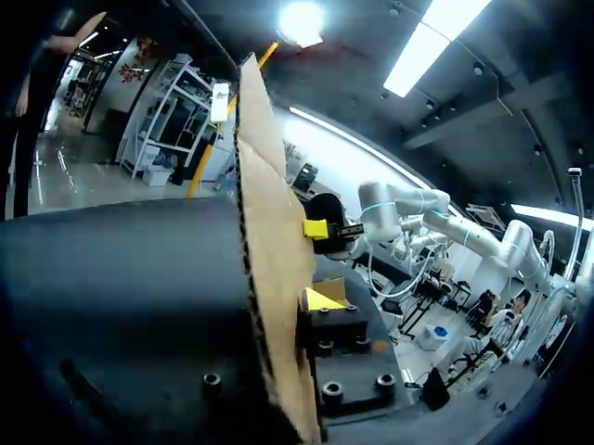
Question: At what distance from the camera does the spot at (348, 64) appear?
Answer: Approx. 2.59 m

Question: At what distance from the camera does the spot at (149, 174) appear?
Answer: Approx. 2.13 m

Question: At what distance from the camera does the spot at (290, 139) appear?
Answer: Approx. 4.83 m

